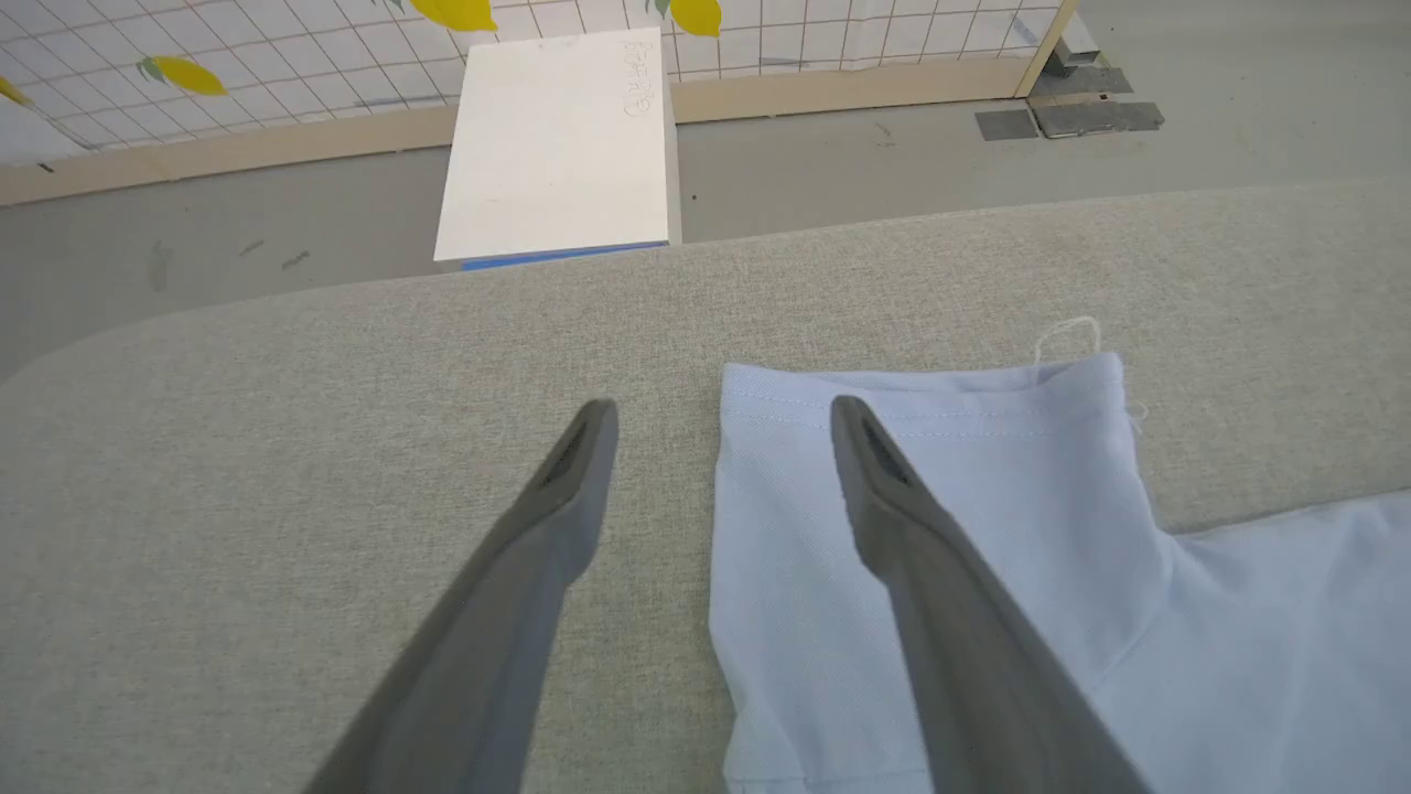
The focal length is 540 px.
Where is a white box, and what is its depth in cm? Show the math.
Location: (560, 174)
Edges: (449, 159), (674, 135)
Apparent size = √((674 − 449)² + (159 − 135)²) = 226 px
Actual size ≈ 22.7 cm
Distance from the camera = focal length × actual size ÷ apparent size = 540 × 22.7 ÷ 226 = 54.2 cm
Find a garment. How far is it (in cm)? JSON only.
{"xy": [1227, 632], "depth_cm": 14.4}
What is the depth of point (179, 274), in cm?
70.2
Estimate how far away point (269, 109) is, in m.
0.647
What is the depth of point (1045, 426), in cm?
17.3
